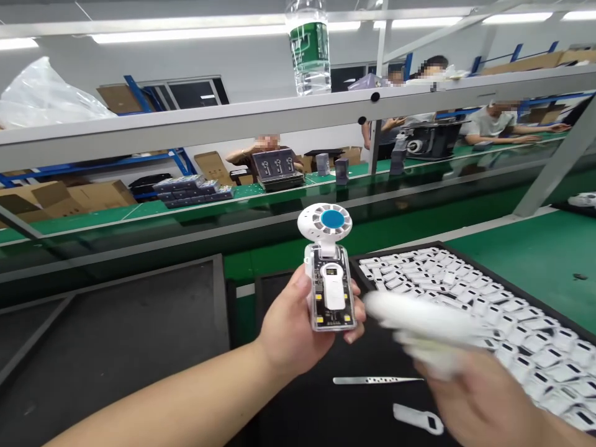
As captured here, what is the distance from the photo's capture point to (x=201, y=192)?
3.775 ft

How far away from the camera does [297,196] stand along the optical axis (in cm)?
142.8

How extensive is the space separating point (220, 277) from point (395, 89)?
1.759ft

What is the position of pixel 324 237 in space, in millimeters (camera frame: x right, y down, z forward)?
(29, 20, 216)

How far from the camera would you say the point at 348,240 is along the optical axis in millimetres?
725

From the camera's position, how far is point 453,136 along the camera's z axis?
4.647 feet

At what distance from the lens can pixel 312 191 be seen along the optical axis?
1.434 m

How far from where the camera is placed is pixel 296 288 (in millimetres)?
174

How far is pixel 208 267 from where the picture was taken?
0.405m

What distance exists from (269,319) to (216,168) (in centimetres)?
322.4

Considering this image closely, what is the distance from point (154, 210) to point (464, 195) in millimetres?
2313

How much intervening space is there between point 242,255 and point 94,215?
4.742 feet

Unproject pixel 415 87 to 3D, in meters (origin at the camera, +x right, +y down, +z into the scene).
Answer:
(0.204, -0.314, 0.332)

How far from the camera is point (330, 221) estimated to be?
216mm

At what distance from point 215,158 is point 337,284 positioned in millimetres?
3296

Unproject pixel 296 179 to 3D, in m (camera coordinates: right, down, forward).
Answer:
(-0.012, -0.367, 1.222)

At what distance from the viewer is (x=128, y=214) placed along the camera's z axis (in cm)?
121.2
